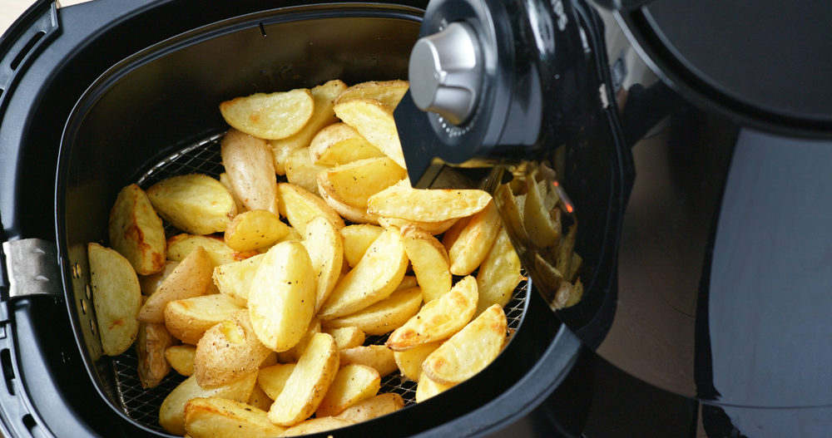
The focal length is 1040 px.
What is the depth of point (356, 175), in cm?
58.4
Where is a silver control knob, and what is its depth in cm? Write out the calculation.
Pixel: (447, 72)
Edges: (443, 117), (450, 23)
Size in the image = √((450 - 443)² + (117 - 23)²) = 94 px
Physical size ≈ 3.8 cm
Depth = focal length × physical size / size in the image = 1040 × 3.8 / 94 = 42.0 cm
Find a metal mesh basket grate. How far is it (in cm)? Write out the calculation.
Pixel: (128, 361)
Edges: (115, 357), (517, 327)
Size in the image = √((517 - 115)² + (357 - 327)²) = 403 px
Physical size ≈ 21.7 cm
Depth = focal length × physical size / size in the image = 1040 × 21.7 / 403 = 56.0 cm
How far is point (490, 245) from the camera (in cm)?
55.9
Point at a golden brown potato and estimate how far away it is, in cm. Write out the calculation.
Pixel: (427, 203)
Edges: (367, 203), (490, 200)
Size in the image = √((490 - 367)² + (203 - 200)²) = 123 px
Physical size ≈ 6.5 cm
Depth = focal length × physical size / size in the image = 1040 × 6.5 / 123 = 55.0 cm
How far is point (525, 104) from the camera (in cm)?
41.7
